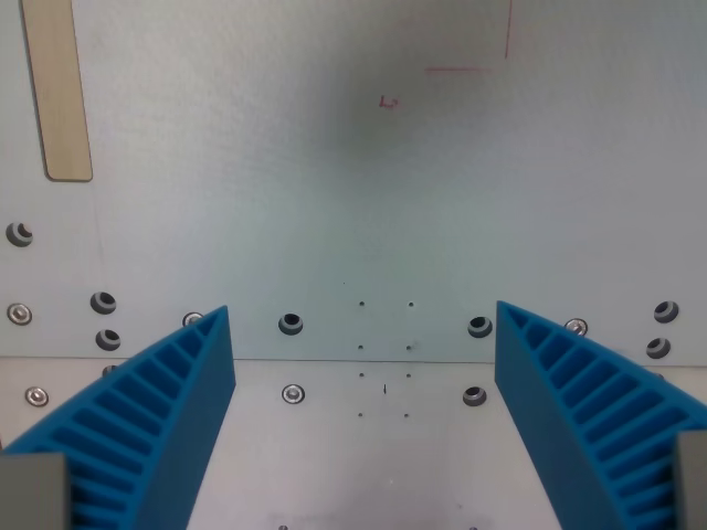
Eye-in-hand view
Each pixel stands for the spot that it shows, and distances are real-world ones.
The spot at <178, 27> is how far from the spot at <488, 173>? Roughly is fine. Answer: 0.22 metres
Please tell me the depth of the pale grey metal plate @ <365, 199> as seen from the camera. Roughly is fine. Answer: 0.46 metres
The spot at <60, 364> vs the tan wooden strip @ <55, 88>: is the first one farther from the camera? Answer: Yes
